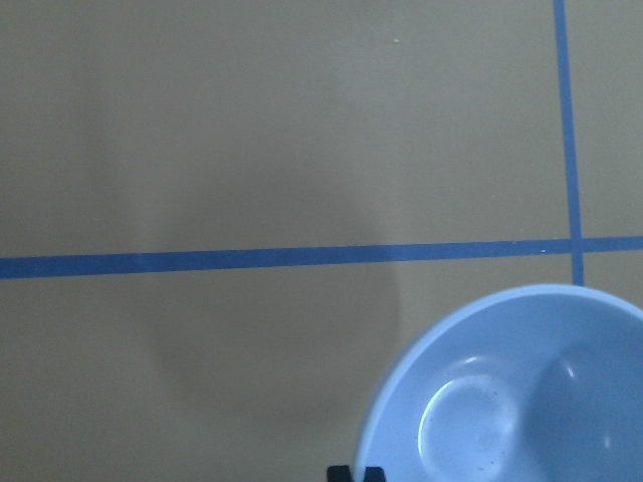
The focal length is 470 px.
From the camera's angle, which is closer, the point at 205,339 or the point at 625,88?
the point at 205,339

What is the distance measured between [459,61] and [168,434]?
0.890 ft

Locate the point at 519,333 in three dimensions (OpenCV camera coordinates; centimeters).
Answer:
(8.1, 3.7, 19.1)

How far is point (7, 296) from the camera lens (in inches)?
8.43

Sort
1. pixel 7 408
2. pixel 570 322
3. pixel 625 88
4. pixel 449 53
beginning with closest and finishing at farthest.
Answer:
pixel 570 322, pixel 7 408, pixel 449 53, pixel 625 88

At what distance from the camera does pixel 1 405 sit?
0.212 metres

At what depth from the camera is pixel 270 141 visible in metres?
0.254

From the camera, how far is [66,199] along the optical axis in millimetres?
223

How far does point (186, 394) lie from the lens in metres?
0.235

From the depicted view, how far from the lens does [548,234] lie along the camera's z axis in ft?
1.008

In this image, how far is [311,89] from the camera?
0.859 ft

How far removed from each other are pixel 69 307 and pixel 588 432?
0.237 metres

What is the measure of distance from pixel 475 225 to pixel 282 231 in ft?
0.404

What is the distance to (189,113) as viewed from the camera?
0.242m

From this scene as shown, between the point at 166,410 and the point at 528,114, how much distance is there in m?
0.282

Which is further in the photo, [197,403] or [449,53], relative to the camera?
[449,53]

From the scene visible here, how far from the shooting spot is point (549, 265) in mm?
307

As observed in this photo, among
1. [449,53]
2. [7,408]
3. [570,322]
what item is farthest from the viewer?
[449,53]

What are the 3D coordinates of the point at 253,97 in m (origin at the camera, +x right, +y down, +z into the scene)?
(-0.037, -0.079, 0.252)

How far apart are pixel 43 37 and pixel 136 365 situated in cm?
16.4

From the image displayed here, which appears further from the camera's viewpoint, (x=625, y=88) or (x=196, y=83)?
(x=625, y=88)

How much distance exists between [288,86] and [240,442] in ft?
0.631

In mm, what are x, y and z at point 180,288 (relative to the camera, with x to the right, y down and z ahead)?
(-72, 23, 237)
